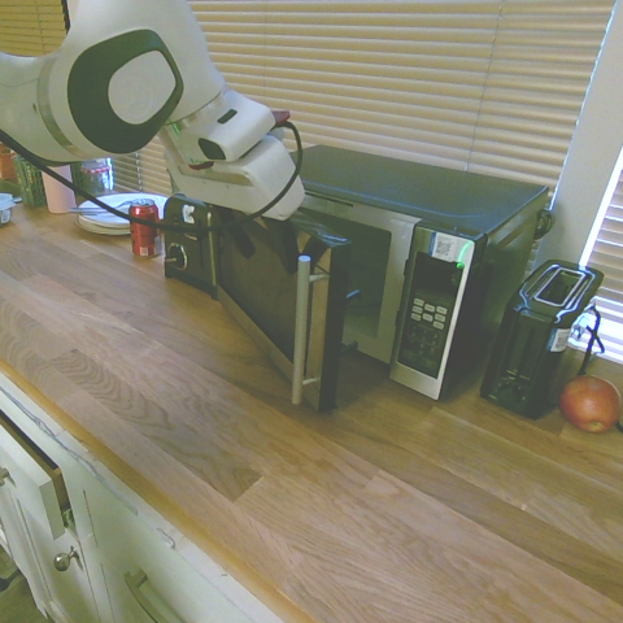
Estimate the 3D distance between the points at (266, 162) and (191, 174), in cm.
14.4
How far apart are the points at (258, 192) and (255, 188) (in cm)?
0.6
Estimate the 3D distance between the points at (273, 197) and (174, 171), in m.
0.180
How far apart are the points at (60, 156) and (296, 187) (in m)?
0.227
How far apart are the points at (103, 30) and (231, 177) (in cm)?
18.4
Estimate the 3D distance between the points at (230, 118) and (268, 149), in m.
0.046
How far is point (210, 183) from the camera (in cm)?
58.0
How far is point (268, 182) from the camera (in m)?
0.488
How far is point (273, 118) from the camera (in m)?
0.485
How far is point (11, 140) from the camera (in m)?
0.490
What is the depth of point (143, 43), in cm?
41.2
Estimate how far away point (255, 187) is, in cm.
51.7
